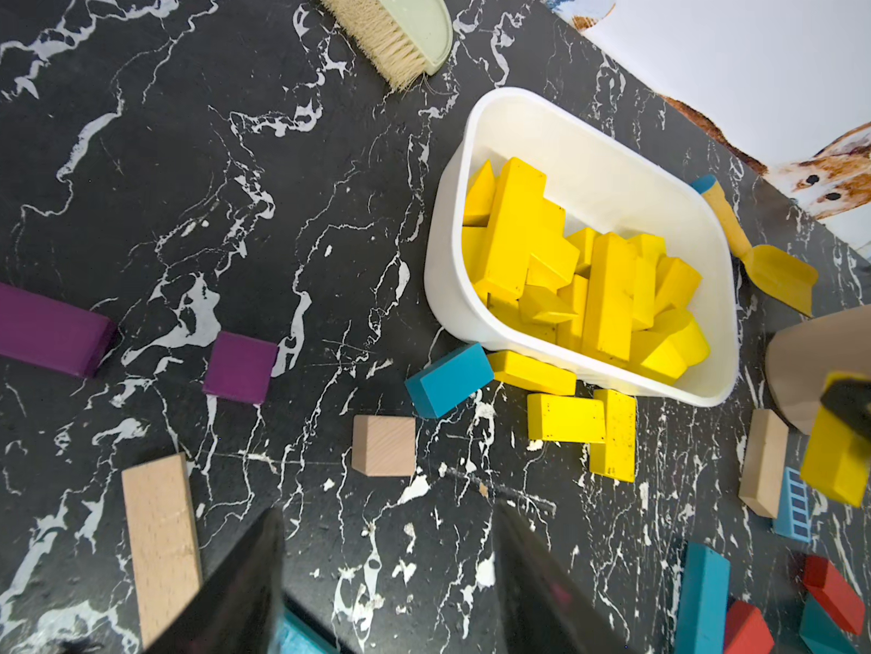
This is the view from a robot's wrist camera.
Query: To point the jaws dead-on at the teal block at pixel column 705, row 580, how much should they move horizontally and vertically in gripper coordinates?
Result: 23.7 cm to the right, 20.1 cm down
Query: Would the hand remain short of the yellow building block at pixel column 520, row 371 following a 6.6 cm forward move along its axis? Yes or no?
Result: yes
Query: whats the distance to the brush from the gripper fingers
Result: 33.0 cm
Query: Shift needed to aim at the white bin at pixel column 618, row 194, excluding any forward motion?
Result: 18.6 cm to the right, 3.8 cm up
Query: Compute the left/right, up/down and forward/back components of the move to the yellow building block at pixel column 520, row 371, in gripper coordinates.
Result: 8.4 cm to the right, 4.9 cm down, 13.7 cm forward
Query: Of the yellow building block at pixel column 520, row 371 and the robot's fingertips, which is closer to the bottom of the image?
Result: the robot's fingertips
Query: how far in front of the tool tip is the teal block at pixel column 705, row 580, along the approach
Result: 10.0 cm
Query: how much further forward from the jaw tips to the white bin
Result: 24.8 cm
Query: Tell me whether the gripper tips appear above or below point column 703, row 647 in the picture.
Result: above
